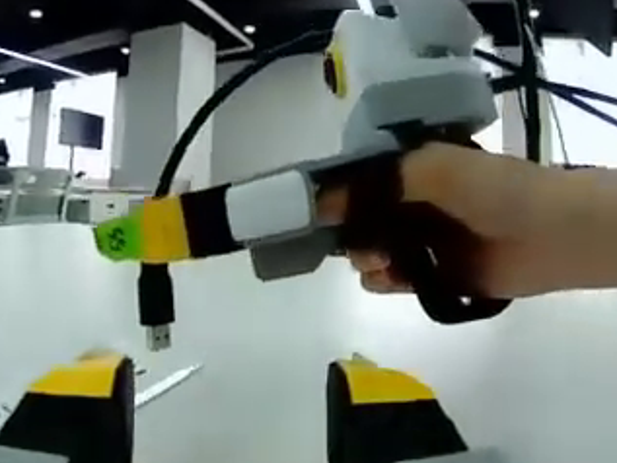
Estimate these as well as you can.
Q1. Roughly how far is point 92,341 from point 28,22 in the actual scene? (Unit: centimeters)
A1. Roughly 527.8cm.

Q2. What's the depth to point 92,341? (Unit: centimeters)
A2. Roughly 24.2cm.

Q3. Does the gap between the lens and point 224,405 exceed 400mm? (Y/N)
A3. N.

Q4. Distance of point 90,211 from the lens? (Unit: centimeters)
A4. Roughly 246.3cm.

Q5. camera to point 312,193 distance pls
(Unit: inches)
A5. Roughly 5.9in.

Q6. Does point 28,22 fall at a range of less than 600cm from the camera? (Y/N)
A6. Y.

